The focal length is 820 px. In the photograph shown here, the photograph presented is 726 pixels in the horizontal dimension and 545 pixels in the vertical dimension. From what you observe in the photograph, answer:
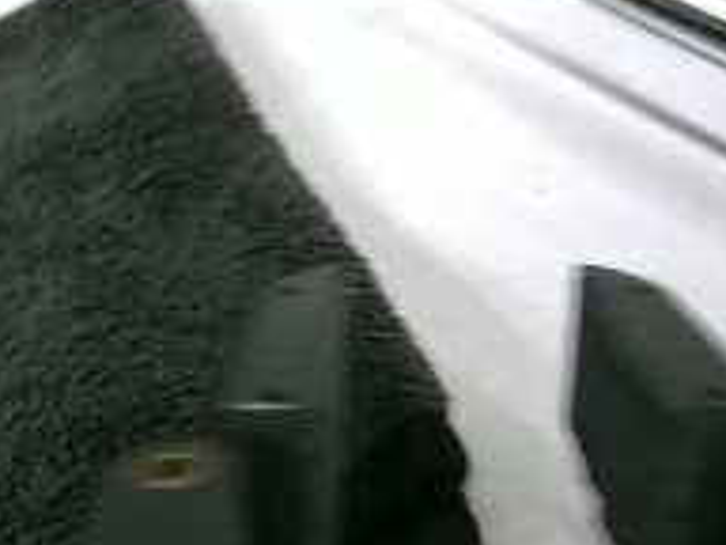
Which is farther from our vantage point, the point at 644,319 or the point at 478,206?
the point at 478,206

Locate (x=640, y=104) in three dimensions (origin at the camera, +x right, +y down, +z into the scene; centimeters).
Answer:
(5.8, -3.5, 17.0)

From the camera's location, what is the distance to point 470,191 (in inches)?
6.50

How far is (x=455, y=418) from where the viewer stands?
14.1 cm

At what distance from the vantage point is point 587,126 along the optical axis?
16.9 centimetres

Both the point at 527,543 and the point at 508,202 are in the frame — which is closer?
the point at 527,543

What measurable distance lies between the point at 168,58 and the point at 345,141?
40 millimetres

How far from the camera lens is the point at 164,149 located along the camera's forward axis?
0.505 ft

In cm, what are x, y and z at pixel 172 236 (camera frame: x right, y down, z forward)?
(-3.1, -0.6, 13.7)

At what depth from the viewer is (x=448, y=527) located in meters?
0.12

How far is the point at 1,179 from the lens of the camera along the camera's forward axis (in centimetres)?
15.9

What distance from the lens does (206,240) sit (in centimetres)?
13.6

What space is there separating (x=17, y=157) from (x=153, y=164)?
0.03 m

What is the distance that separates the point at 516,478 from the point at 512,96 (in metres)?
0.08

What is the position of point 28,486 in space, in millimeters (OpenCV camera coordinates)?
(-43, 28, 108)

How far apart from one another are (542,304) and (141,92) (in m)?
0.09

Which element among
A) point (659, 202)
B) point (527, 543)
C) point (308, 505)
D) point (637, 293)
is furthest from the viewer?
point (659, 202)

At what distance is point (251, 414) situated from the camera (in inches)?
2.75

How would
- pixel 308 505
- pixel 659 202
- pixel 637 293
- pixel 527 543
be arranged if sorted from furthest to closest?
pixel 659 202
pixel 527 543
pixel 637 293
pixel 308 505

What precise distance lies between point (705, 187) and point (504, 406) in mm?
60

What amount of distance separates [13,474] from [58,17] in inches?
4.34

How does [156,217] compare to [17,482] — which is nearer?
[17,482]

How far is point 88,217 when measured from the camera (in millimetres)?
145
